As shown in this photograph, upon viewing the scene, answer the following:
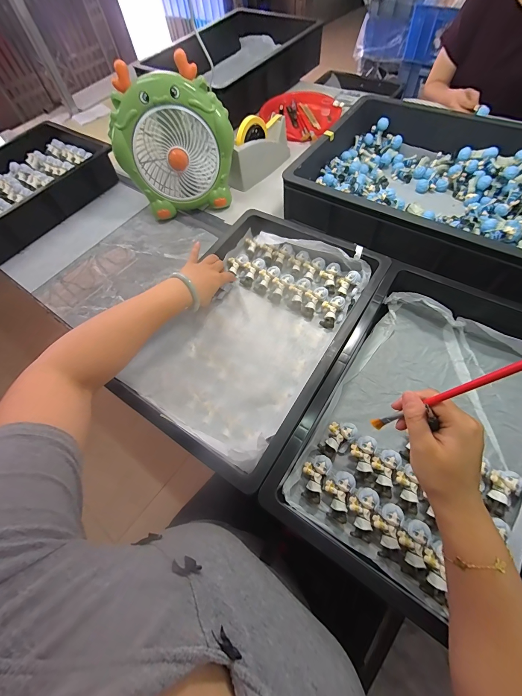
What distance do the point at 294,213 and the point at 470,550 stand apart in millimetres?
643

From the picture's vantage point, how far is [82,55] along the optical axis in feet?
5.82

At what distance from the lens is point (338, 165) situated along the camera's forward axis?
0.66 meters

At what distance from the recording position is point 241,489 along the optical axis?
33.4cm

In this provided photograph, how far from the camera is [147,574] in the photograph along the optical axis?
8.45 inches

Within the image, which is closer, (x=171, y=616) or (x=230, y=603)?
(x=171, y=616)

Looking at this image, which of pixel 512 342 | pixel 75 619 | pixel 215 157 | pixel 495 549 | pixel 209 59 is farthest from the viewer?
pixel 209 59

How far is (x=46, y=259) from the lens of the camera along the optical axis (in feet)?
2.30

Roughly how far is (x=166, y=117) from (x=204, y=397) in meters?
0.57

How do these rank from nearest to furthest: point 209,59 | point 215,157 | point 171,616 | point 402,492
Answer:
point 171,616 → point 402,492 → point 215,157 → point 209,59

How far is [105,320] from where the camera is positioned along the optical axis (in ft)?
1.14

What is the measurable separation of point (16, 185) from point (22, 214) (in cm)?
15.9

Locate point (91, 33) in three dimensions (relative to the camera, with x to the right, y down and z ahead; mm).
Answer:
(-1063, -1978, 1739)

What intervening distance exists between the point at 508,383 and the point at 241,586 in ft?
1.65

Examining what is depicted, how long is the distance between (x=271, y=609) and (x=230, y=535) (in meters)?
0.07

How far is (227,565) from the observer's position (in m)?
0.26

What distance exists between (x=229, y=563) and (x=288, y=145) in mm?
969

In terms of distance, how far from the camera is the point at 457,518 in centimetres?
22.9

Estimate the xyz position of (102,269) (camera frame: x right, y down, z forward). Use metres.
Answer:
(-0.373, -0.186, 0.653)

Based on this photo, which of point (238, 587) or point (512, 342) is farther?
point (512, 342)

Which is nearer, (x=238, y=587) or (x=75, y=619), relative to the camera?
(x=75, y=619)

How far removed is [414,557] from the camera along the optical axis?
0.34 meters

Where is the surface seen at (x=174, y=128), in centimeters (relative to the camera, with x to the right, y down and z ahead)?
(-18.6, -46.9, 59.3)
